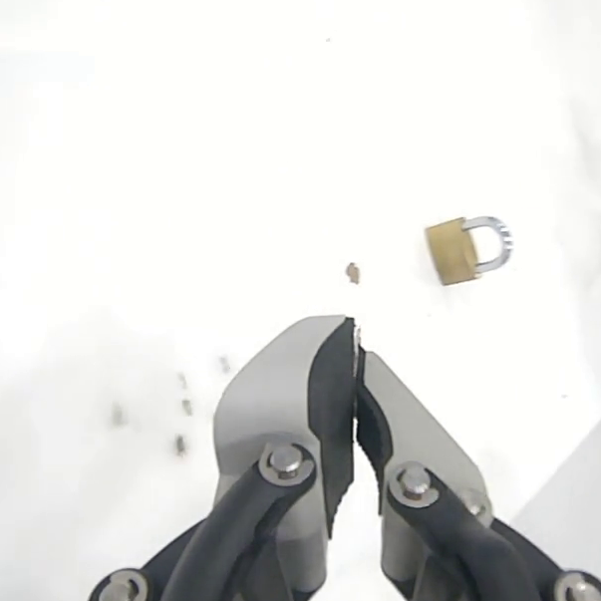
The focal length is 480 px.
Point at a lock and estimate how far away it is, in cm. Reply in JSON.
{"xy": [452, 248], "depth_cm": 33.8}
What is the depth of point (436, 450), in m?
0.096
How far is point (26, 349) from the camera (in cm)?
19.8
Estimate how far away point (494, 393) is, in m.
0.392
